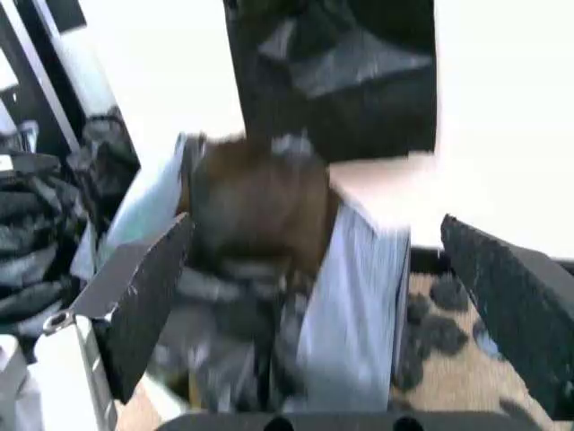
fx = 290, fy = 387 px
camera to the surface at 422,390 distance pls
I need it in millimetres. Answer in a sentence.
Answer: The surface at 422,390 has a depth from the camera of 459 mm.
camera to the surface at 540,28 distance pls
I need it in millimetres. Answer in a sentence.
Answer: The surface at 540,28 has a depth from the camera of 390 mm.
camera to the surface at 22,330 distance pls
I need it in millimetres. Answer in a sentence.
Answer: The surface at 22,330 has a depth from the camera of 685 mm.
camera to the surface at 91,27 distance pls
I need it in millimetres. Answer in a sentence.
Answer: The surface at 91,27 has a depth from the camera of 695 mm.
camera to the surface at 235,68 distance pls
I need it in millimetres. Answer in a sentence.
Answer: The surface at 235,68 has a depth from the camera of 520 mm.
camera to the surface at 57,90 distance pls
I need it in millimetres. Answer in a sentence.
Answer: The surface at 57,90 has a depth from the camera of 1034 mm.
